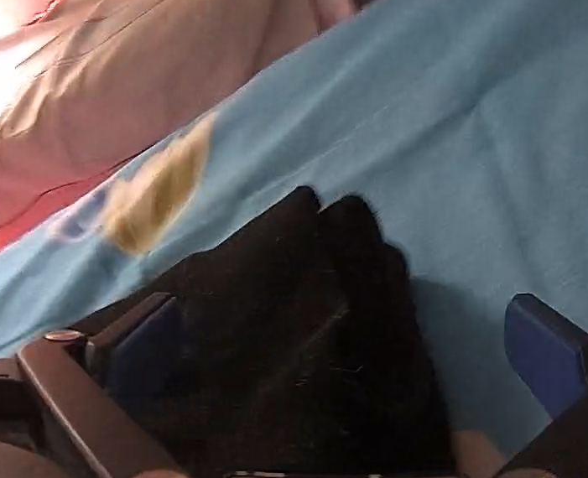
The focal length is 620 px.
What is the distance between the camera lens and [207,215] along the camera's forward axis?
368 millimetres

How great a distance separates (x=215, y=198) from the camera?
0.37 metres

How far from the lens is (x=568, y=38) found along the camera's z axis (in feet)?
0.86

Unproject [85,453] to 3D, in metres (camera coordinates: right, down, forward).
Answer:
(-0.024, 0.026, 0.068)

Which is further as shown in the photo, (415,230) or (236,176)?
(236,176)

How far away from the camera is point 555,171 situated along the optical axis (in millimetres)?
232

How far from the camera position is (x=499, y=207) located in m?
0.24

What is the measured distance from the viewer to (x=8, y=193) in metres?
0.98

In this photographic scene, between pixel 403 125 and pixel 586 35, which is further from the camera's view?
pixel 403 125

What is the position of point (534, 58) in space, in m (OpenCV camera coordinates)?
(0.112, -0.083, 0.270)

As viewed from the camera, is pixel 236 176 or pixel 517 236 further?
pixel 236 176

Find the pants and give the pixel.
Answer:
(322, 312)

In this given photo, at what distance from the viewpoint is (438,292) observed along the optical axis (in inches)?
9.37

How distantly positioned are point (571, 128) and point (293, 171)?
153mm

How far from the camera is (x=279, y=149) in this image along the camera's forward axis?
0.36m

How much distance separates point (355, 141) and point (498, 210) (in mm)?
101

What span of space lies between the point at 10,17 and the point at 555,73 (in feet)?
5.27

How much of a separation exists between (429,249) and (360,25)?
0.637ft
